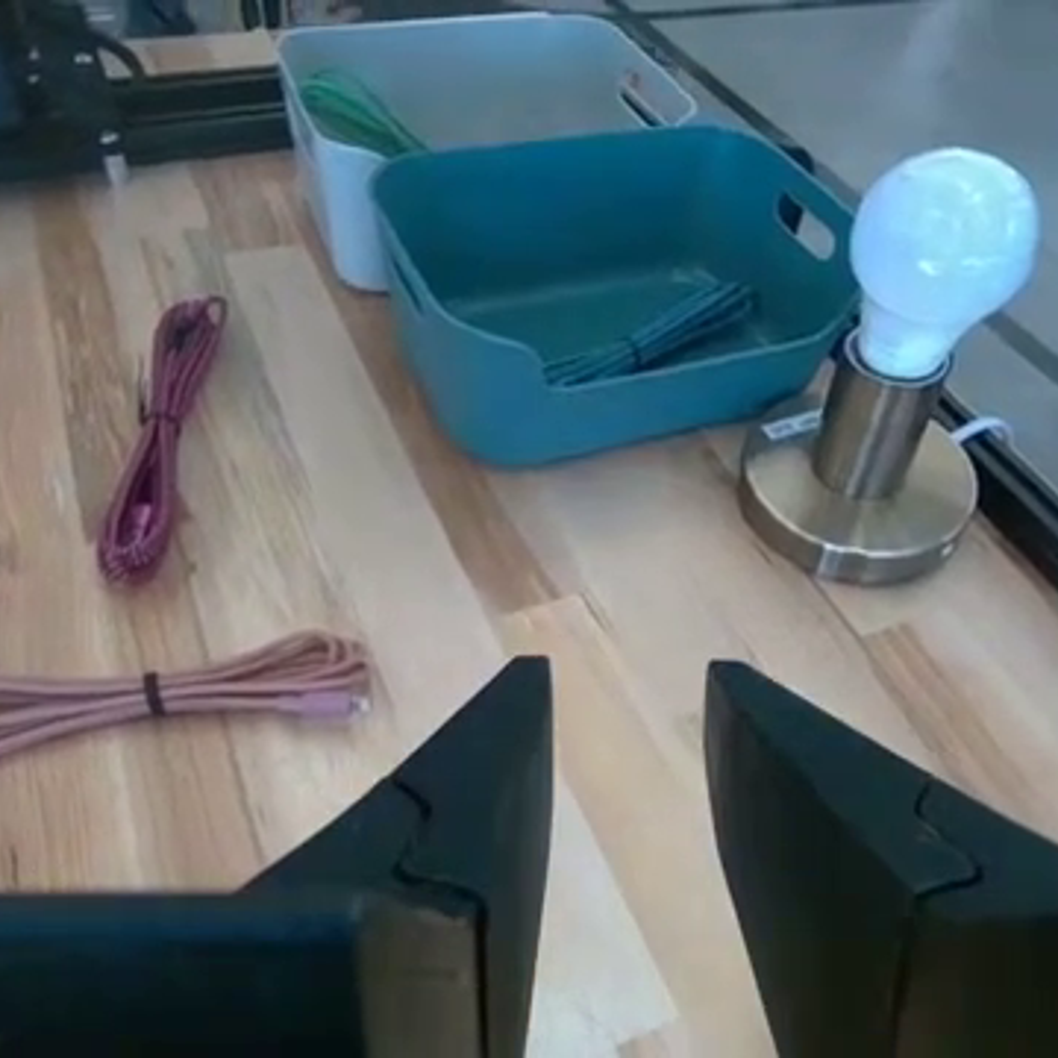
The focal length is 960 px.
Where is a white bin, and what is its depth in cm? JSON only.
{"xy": [489, 77], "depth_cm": 55.1}
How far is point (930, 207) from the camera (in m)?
0.300
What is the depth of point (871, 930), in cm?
6.5
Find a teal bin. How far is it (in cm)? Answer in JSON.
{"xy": [553, 236], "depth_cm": 47.4}
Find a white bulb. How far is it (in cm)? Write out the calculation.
Pixel: (944, 233)
Endpoints: (946, 151), (946, 362)
Span in pixels = 362 - 151 = 211 px
True span ≈ 7.1 cm
Distance from the camera = focal length · true span / span in pixels = 960 · 7.1 / 211 = 32.3 cm
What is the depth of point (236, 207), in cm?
52.9
